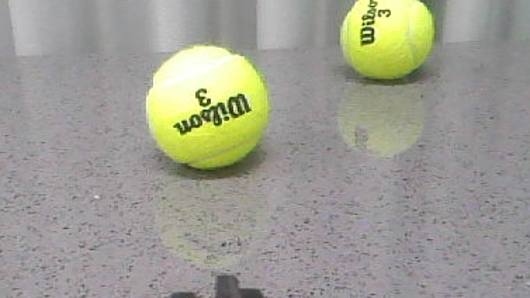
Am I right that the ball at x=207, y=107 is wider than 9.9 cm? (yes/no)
no
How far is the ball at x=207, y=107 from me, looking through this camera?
0.358 m
